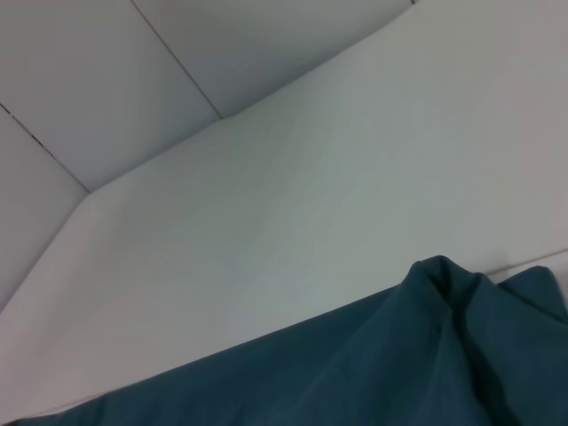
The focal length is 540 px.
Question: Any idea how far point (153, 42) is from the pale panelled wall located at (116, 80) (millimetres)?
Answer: ~117 millimetres

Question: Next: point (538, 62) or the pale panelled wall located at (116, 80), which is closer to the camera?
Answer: point (538, 62)

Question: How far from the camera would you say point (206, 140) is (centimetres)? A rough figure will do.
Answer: ~98 centimetres

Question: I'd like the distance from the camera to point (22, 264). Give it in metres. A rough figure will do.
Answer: ~1.05 metres

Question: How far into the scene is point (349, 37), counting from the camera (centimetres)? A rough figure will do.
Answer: ~87 centimetres

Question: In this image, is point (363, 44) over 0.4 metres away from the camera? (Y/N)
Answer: Y

